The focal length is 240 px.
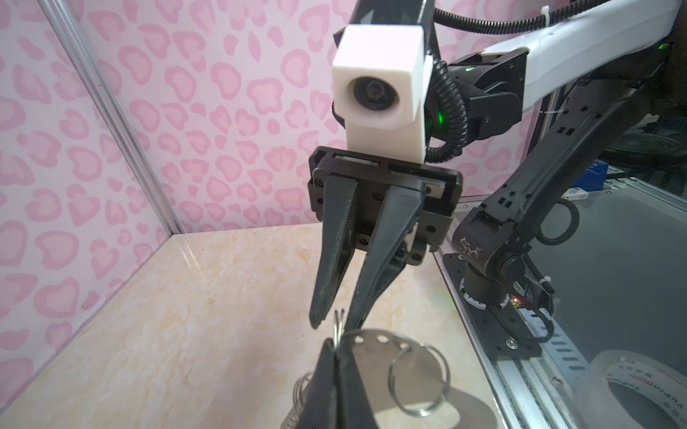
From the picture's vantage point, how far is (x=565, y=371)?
1.024 ft

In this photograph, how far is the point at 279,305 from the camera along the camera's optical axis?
0.46 meters

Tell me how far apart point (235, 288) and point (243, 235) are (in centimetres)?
18.5

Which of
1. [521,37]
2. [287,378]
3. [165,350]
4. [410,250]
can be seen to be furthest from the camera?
[165,350]

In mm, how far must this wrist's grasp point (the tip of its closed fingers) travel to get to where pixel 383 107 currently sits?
97

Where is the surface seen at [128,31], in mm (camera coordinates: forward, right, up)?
(513, -439, 367)

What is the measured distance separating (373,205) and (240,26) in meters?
0.56

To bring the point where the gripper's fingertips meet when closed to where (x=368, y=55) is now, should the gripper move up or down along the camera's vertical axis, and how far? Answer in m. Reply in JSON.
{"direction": "up", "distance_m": 0.105}

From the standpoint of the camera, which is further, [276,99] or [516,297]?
[276,99]

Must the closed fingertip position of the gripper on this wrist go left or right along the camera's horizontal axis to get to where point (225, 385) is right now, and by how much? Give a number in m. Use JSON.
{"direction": "left", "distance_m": 0.157}

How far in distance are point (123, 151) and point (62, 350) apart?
42.3cm

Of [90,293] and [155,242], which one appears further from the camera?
[155,242]

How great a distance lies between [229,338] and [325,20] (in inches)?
23.99

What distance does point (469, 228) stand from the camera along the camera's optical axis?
349 mm

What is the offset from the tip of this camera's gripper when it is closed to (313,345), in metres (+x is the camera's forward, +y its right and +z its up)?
(0.291, -0.032, -0.145)

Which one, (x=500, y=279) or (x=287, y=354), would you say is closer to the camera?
(x=500, y=279)

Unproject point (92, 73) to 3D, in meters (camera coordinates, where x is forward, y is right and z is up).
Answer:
(0.531, -0.533, 0.292)

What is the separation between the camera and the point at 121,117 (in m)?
0.59

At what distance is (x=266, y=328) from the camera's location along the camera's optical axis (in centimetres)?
42.0

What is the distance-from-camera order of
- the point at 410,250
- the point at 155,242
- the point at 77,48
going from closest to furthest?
the point at 410,250 < the point at 77,48 < the point at 155,242

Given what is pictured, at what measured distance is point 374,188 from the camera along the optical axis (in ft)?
0.49

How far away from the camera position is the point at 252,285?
1.662ft

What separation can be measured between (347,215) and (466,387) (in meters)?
0.32

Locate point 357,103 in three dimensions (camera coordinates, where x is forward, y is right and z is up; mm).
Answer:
(108, 11, 47)

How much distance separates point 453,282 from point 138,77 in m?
0.80

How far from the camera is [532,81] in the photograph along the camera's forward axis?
214mm

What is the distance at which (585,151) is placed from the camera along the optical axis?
27.7 cm
